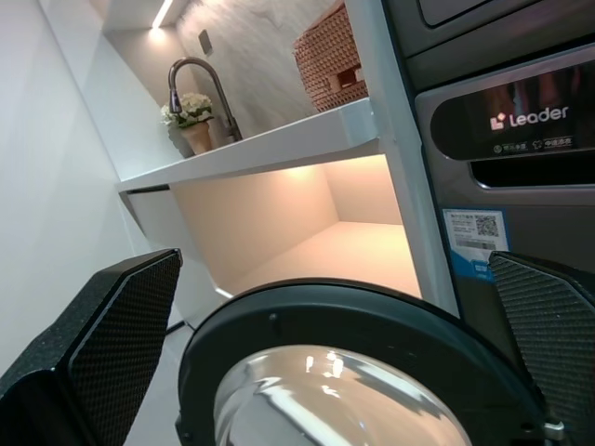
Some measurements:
camera-to-spot at [66, 240] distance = 150.7 cm
measured depth of the spot at [275, 116] = 134.9 cm
camera range to the spot at [569, 142] = 24.6 cm
the spot at [401, 124] camera depth = 33.3 cm
measured depth of the spot at [521, 215] = 29.2 cm
distance from the spot at [275, 116] to the spot at [521, 215] = 116.0 cm
the spot at [85, 98] camera depth = 148.1 cm
